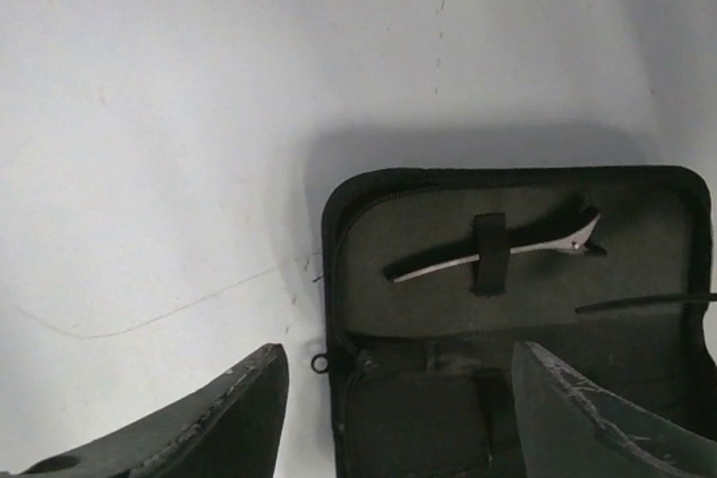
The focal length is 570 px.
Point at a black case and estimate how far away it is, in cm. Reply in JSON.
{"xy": [421, 337], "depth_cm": 29.5}
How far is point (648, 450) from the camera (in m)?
0.08
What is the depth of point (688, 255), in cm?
31.9
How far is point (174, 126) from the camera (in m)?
0.28
